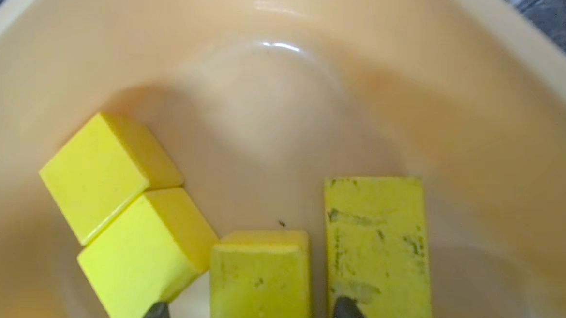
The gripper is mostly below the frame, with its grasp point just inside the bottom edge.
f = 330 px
**Before grasping, in my camera's picture, do I need to go up or down to point straight at the longer yellow bar seen at 376,219?**
up

**Please report the distance between the fingertips and the short yellow block seen at 144,259. In inches, please.**
1.4

**Looking at the gripper, is the longer yellow bar seen at 376,219 off to its left or its right?**
right

**How far does the TCP still need to travel forward to reach the level of the longer yellow bar seen at 376,219? In inches, please.**
0.7

